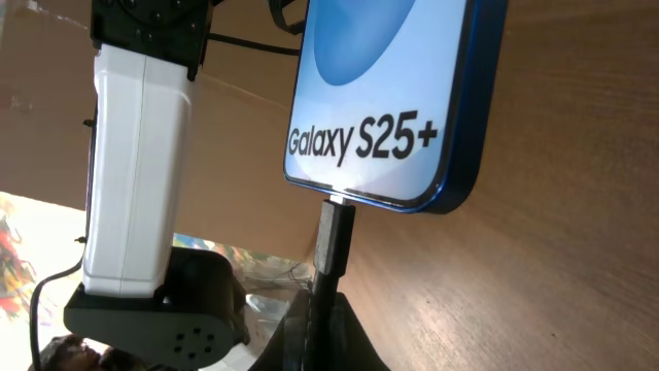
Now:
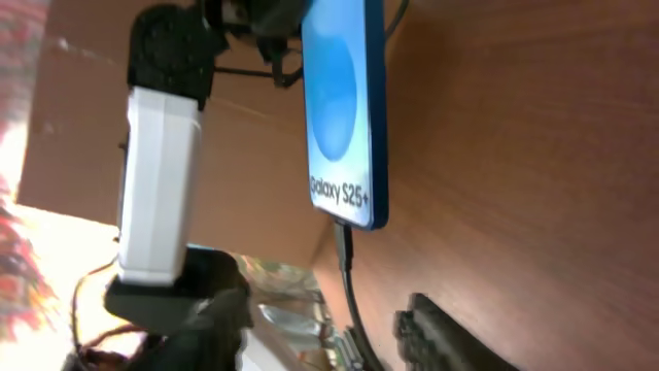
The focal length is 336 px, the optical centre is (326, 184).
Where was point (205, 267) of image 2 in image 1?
[193, 271]
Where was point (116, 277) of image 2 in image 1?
[81, 287]
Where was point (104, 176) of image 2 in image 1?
[81, 159]
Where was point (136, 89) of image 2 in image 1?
[104, 47]
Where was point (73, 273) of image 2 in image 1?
[53, 261]
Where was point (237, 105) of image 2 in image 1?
[230, 85]
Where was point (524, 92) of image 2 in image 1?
[559, 78]
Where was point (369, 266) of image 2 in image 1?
[369, 262]
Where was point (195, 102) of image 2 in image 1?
[183, 69]
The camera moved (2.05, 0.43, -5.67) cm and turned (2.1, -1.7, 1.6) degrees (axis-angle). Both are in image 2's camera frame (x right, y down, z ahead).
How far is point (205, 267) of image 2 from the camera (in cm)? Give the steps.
Same point in image 1: (193, 271)
Lens distortion: small
Corrected for the turn = (193, 271) rotated by (-2.1, 1.7, -1.6) degrees = (206, 287)
Shift in y = 287 − 267 = 20 px
Pixels from centre = 287 − 184 = 103 px
Depth = (focal length × move down − pixels from centre × move ahead) ÷ shift = (336 × 0.43 − 103 × (-5.67)) ÷ 20 = (144.48 − (-584.01)) ÷ 20 = 728.49 ÷ 20 = 36.4 cm
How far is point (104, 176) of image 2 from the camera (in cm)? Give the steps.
Same point in image 1: (81, 159)
Lens distortion: small
Corrected for the turn = (81, 159) rotated by (-2.1, 1.7, -1.6) degrees = (96, 178)
Shift in x = 96 − 104 = -8 px, too small to triangulate
Estimated depth ≈ 81.1 cm
